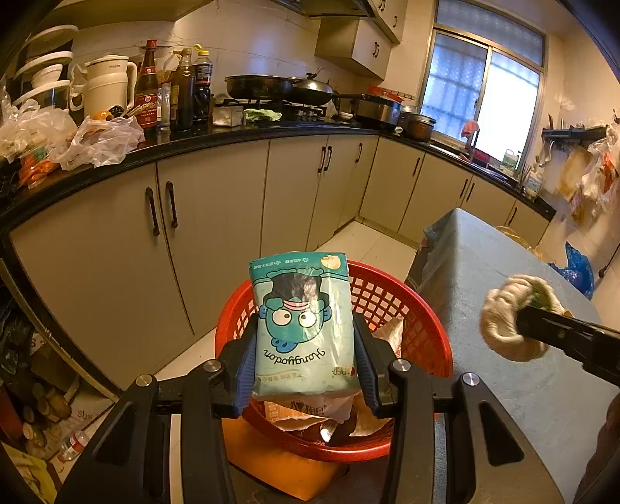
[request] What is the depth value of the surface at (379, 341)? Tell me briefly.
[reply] The surface at (379, 341) is at a depth of 9.4 centimetres.
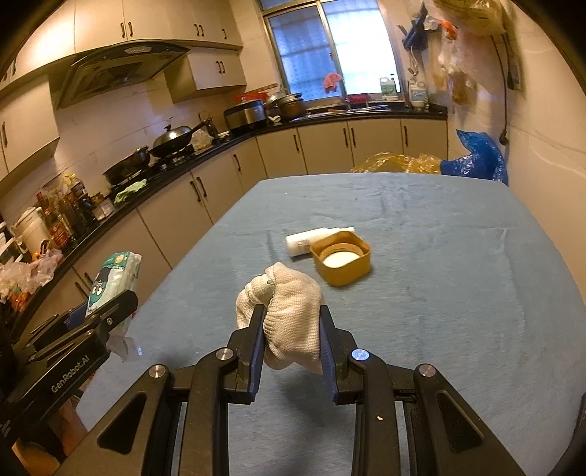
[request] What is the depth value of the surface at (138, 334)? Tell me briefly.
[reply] The surface at (138, 334) is at a depth of 25.7 centimetres.
